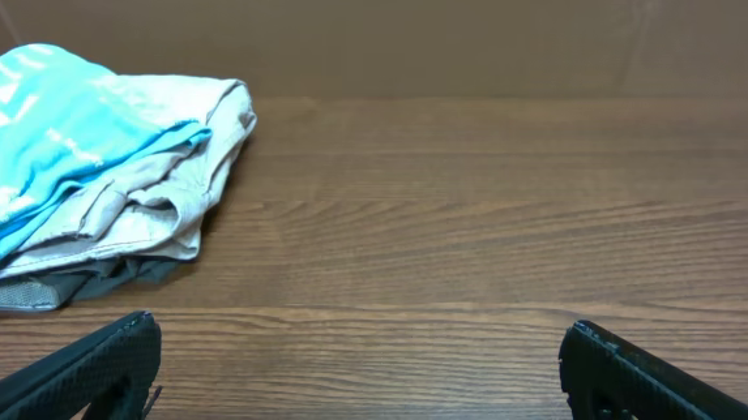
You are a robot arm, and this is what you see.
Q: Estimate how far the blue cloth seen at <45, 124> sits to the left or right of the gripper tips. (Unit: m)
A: left: 0.248
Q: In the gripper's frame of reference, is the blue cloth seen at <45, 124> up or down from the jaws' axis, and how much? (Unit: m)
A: down: 0.028
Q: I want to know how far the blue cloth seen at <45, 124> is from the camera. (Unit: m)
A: 0.327
